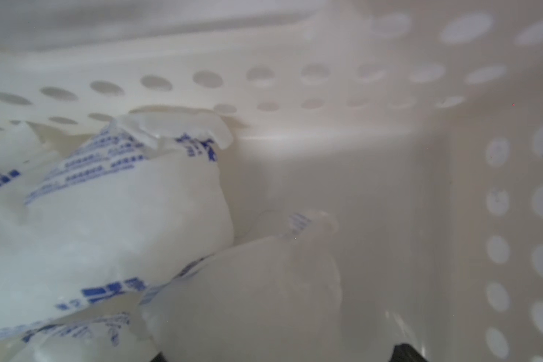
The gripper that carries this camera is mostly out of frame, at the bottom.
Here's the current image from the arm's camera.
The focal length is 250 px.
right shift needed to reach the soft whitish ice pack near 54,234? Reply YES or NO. NO
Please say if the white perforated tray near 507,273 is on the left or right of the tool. Right, that's it.
